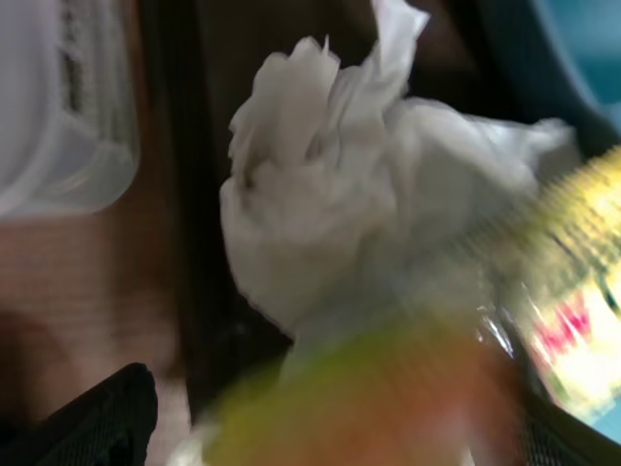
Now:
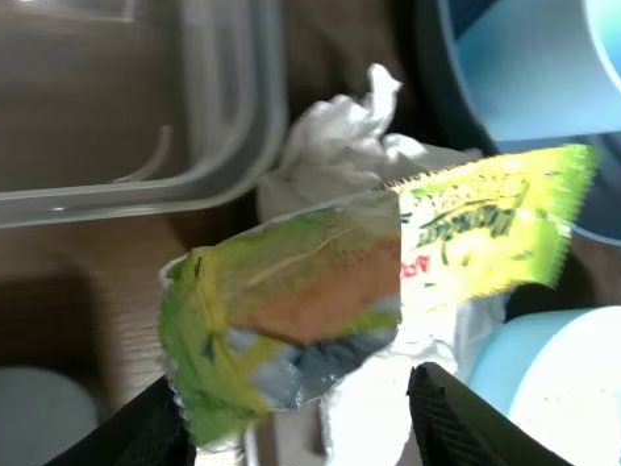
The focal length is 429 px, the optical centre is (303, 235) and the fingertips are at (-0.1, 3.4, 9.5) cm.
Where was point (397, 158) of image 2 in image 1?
[421, 146]
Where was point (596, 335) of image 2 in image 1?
out of view
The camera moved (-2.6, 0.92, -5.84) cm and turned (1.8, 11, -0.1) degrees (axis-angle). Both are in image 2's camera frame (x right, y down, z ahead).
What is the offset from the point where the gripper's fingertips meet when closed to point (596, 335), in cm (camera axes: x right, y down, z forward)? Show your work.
In image 1: out of view, so can't triangulate
Depth ≈ 20.1 cm
Right of the camera ≈ 13.9 cm
Down from the camera ≈ 4.7 cm
Offset = (right, down, depth) − fingertips = (13.9, 4.7, 20.1) − (-0.1, 3.4, 9.5) = (14.0, 1.3, 10.6) cm
Between the fingers? no
